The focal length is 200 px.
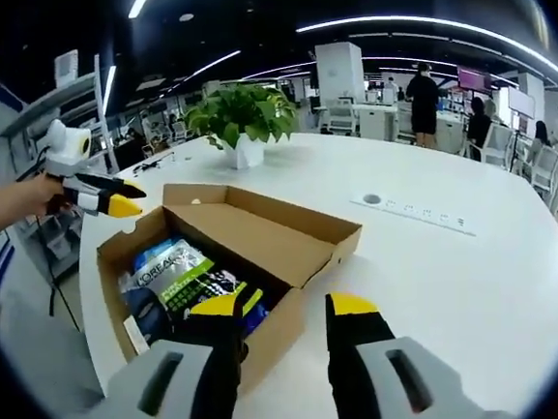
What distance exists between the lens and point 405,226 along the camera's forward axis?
321 mm

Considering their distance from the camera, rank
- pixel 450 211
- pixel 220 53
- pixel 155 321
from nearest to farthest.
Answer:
pixel 155 321, pixel 450 211, pixel 220 53

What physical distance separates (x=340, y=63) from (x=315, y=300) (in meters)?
5.710

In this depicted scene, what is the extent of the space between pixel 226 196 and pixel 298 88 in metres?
5.911

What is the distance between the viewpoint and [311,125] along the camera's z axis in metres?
4.501

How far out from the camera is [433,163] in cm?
56.0

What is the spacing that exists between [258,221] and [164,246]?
17.5 centimetres

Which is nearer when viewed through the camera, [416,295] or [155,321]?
[155,321]

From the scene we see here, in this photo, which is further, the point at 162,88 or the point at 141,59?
the point at 162,88

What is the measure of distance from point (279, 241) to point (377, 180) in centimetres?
36.2

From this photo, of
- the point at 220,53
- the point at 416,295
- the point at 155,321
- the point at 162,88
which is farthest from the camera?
the point at 162,88

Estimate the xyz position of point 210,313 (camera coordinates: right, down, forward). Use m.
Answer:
(-0.033, 0.049, 0.085)

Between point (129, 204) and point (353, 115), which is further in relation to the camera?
point (353, 115)

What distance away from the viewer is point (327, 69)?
438.4 centimetres

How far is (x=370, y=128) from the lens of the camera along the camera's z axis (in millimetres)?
2609

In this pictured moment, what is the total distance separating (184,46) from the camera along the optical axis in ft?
9.776

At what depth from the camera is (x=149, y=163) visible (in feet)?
3.733

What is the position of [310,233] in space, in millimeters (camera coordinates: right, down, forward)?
(50, 38, 318)

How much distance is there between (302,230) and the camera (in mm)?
327

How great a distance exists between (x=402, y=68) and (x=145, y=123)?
7.930 m

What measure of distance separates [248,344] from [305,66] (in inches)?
248.82

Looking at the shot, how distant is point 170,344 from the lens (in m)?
0.058

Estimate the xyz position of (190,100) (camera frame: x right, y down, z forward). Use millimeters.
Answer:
(-2918, -3545, 5506)
